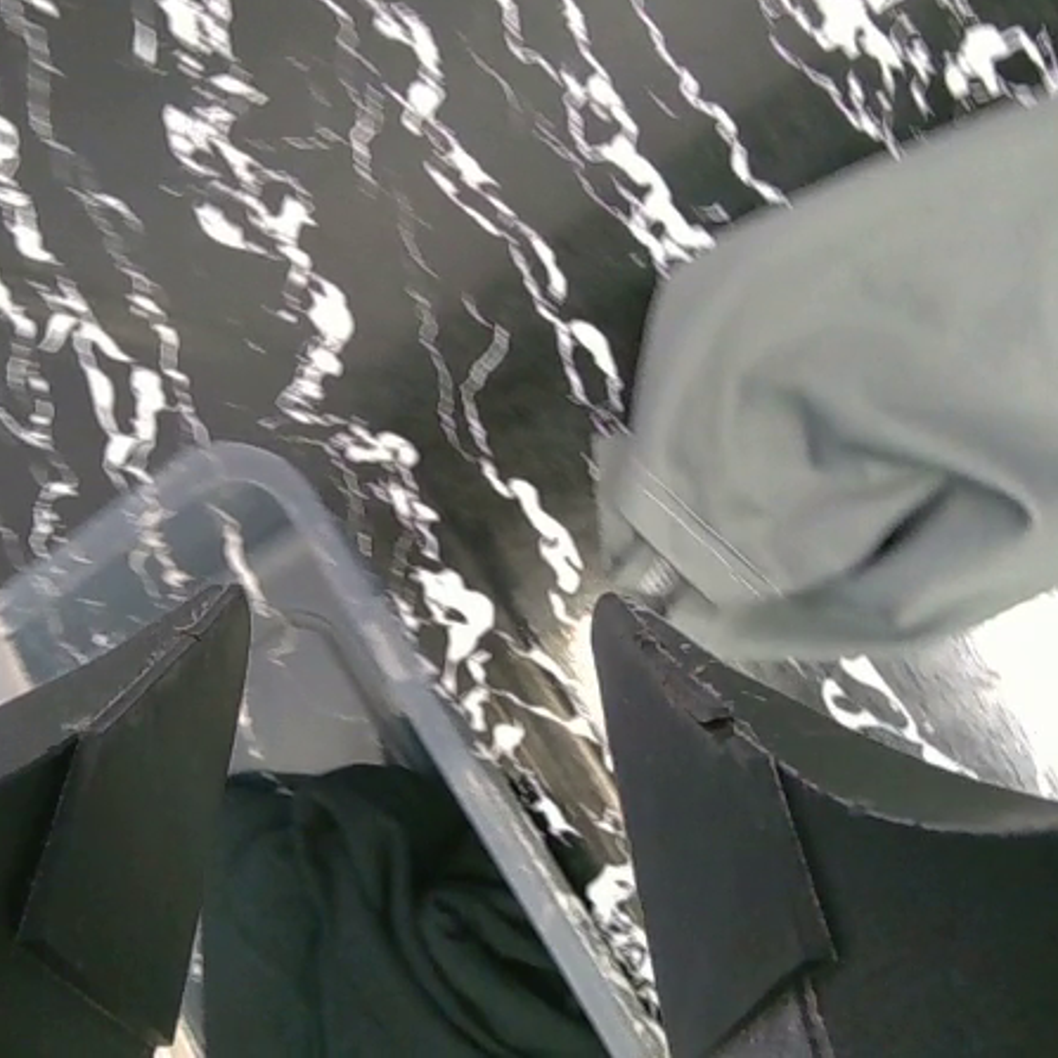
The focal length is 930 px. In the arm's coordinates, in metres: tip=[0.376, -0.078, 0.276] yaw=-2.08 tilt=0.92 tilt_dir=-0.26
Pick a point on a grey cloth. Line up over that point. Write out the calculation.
Grey cloth: pixel (910, 408)
Where the gripper would land: (610, 557)
Offset right in the image: about 0.115 m
Offset up in the image: about 0.059 m
Image right, in the arm's axes = (cos(yaw), sin(yaw)) = (cos(-2.08), sin(-2.08)) = (-0.487, -0.873)
Image up, in the arm's axes = (-sin(yaw), cos(yaw)) = (0.873, -0.487)
Move = offset right * image right + offset up * image up = 0.115 * (-0.487, -0.873) + 0.059 * (0.873, -0.487) = (-0.004, -0.129) m
Target = tip + move = (0.376, -0.078) + (-0.004, -0.129) = (0.372, -0.207) m
Distance to move = sqrt((-0.004)^2 + (-0.129)^2) = 0.129 m
Lined up to begin with (within 0.02 m)? 0.129 >= 0.02, so no
